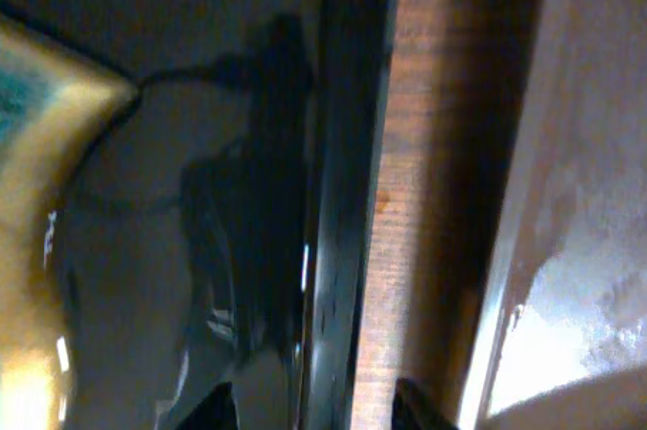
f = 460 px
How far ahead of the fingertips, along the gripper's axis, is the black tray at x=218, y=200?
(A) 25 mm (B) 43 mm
(A)

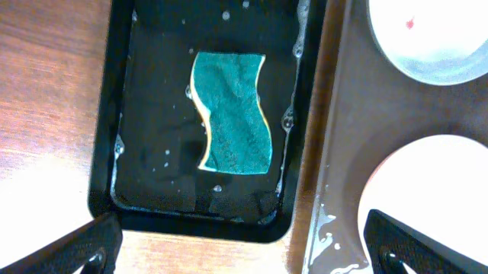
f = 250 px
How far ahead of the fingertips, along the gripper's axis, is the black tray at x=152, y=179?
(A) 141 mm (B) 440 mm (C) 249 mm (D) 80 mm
(A)

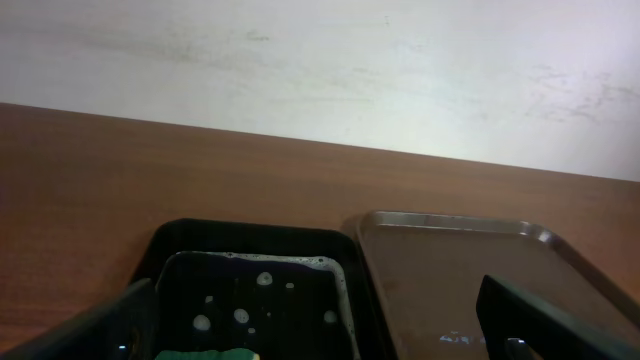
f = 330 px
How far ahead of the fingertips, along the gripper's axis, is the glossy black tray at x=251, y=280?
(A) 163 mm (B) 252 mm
(A)

